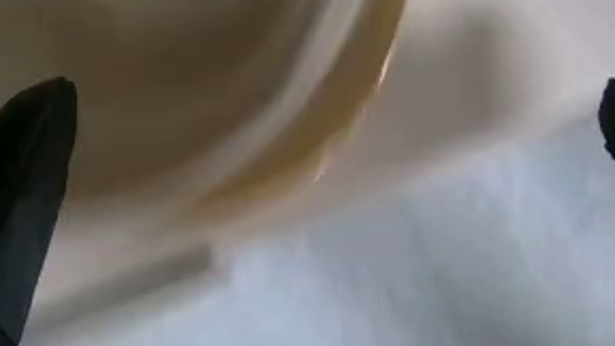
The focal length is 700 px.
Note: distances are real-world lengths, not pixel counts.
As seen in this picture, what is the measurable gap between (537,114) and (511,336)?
1.438ft

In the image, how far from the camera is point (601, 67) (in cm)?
17.5

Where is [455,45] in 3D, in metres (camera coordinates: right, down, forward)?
(0.040, -0.035, 0.189)

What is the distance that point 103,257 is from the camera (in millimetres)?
232

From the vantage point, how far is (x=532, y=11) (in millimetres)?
181

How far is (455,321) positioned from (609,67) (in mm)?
450

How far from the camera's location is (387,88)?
0.197 meters

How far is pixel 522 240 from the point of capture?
1.877ft

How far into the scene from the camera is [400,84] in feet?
0.643

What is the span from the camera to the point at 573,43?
178 millimetres

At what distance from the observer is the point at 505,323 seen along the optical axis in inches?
22.92

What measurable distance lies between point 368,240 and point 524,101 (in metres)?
0.442

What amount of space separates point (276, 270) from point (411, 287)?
12.5 centimetres

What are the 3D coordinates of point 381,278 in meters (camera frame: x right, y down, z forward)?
(0.063, 0.090, 0.618)

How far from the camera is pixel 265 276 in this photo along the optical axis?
25.83 inches

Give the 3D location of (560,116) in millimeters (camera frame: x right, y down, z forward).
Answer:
(65, -15, 181)
